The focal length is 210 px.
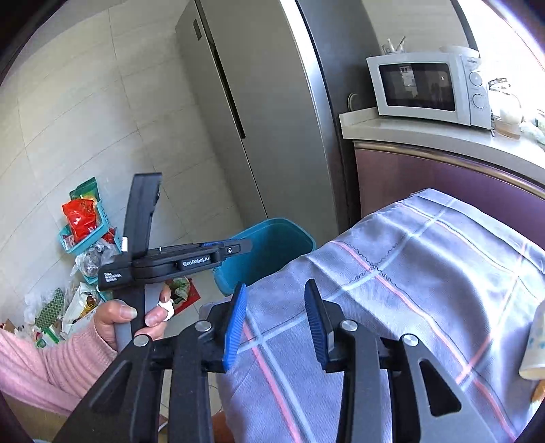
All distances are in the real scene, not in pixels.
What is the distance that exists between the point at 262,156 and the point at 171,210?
0.773m

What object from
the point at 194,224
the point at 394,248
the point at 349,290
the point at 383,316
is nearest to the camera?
the point at 383,316

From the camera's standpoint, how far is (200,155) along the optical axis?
4.181 ft

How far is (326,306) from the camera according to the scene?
9.6 centimetres

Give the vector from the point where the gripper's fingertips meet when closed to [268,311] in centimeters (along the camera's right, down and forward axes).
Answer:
(-0.7, 4.8, 9.5)

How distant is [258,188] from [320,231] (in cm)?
44.8

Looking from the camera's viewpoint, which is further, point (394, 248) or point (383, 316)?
point (394, 248)

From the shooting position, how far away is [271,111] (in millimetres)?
680

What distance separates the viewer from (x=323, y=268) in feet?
0.821

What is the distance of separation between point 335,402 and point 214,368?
0.131 m

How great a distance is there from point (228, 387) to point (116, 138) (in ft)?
4.541

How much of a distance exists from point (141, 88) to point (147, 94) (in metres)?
0.071

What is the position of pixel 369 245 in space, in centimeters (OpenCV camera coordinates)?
(12.7, 1.2, 25.7)

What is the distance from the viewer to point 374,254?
244 mm

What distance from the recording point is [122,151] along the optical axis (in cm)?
95.3

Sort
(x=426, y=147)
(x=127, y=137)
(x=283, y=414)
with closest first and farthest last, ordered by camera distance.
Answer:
(x=283, y=414) → (x=426, y=147) → (x=127, y=137)

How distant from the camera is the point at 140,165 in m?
1.061

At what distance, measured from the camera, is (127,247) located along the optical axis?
0.517ft

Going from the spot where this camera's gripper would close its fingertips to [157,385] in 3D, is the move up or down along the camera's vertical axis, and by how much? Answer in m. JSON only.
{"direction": "down", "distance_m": 0.020}

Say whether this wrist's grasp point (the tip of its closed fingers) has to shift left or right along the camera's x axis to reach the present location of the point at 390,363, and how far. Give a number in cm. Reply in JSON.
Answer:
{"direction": "right", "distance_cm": 4.6}

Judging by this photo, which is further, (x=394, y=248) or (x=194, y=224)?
(x=194, y=224)

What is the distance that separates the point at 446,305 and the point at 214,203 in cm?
147.0

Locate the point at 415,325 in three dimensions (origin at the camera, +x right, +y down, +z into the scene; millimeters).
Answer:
(135, 85, 153)

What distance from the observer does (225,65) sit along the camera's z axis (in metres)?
0.688

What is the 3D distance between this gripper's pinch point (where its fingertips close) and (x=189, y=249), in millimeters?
102

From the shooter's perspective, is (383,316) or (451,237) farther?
(451,237)

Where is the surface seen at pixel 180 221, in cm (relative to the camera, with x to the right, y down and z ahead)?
(-64.9, -10.4, 134.8)
